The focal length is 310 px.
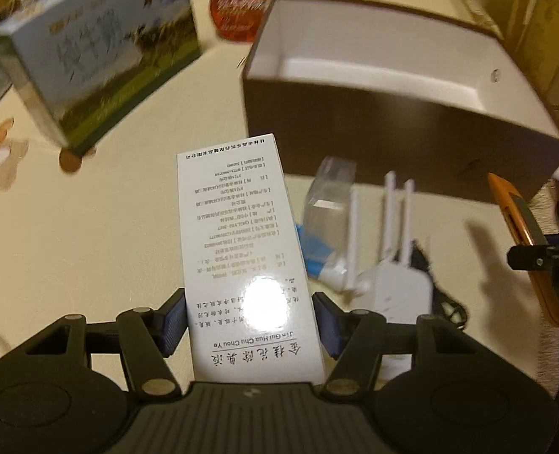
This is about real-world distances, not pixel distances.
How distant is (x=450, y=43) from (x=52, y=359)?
1.765 ft

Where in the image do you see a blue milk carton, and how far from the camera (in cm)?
(100,58), 30.0 cm

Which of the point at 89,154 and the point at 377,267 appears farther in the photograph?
the point at 89,154

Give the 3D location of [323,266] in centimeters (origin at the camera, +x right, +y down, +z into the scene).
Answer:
(3.6, 3.2, 25.2)

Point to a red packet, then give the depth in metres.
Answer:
(235, 7), 0.441 metres

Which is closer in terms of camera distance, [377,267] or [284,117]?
[377,267]

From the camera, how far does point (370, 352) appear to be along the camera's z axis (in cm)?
7.7

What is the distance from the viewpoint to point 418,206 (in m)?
0.31

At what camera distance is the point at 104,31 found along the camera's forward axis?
28.3cm

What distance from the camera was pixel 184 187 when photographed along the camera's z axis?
6.14 inches

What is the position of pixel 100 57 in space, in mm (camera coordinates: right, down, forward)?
(-216, -210, 300)

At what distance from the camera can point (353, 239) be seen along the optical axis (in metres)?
0.24

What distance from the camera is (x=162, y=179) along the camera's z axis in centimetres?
32.7

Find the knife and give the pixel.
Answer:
(522, 231)

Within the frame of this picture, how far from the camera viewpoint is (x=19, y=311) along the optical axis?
0.801ft

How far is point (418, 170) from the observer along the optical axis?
0.29m

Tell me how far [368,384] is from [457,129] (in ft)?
0.81

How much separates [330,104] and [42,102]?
0.31 m

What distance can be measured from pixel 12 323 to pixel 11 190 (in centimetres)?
20.6

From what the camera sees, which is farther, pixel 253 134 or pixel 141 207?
pixel 141 207
